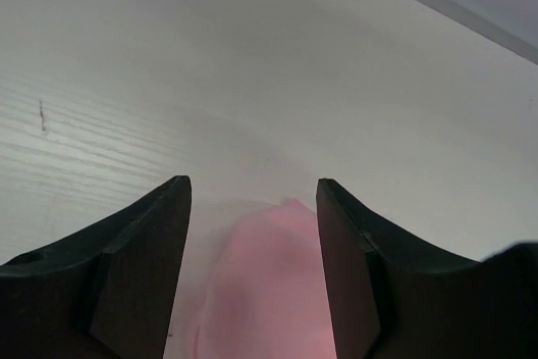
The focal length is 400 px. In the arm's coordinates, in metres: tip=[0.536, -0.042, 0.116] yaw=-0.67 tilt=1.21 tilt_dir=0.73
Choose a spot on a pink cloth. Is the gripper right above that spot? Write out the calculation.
Pink cloth: at (262, 327)
Going straight down, the gripper lands at: (192, 211)
Gap right in the image ~ 0.046 m
Gap up in the image ~ -0.064 m
Image right, in the arm's axes = (cos(yaw), sin(yaw)) = (cos(-0.67), sin(-0.67)) = (0.784, -0.621)
Image up, in the arm's axes = (-sin(yaw), cos(yaw)) = (0.621, 0.784)
Move = gap right * image right + gap up * image up = 0.046 * (0.784, -0.621) + (-0.064) * (0.621, 0.784) = (-0.004, -0.079) m
Goal = tip + move = (0.536, -0.042) + (-0.004, -0.079) = (0.532, -0.121) m
Distance to move = sqrt((-0.004)**2 + (-0.079)**2) = 0.079 m
Lined up (within 0.02 m)? 0.079 >= 0.02, so no
